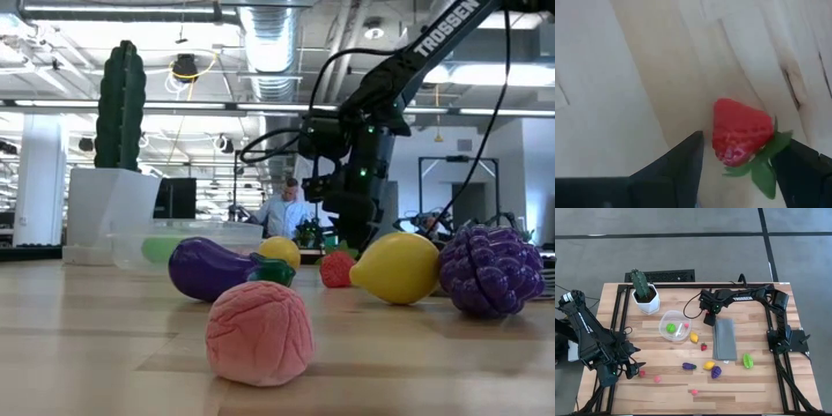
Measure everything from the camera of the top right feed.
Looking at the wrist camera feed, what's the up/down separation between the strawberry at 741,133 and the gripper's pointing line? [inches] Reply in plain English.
The up/down move of the end effector in its own frame that lines it up with the strawberry at 741,133 is 0.4 inches up.
